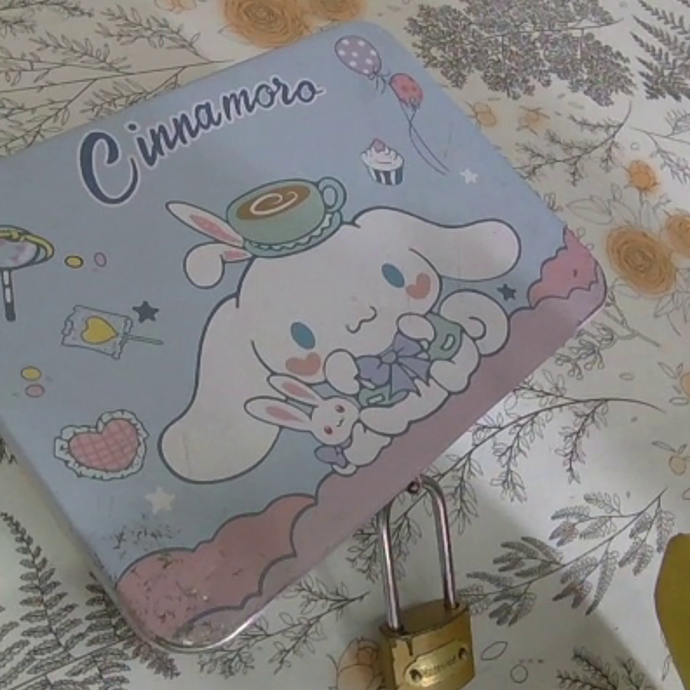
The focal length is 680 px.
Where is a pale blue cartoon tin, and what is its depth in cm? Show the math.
Location: (246, 241)
Edge pixels: (96, 123), (402, 487)
Apparent span = sqrt((402 - 96)^2 + (487 - 123)^2) = 476 px
Real span ≈ 12.7 cm
Depth = focal length * real span / apparent span = 680 * 12.7 / 476 = 18.1 cm
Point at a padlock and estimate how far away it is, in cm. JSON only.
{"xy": [427, 656], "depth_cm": 20.7}
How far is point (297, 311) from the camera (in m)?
0.18
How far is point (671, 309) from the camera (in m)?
0.32
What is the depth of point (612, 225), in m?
0.34
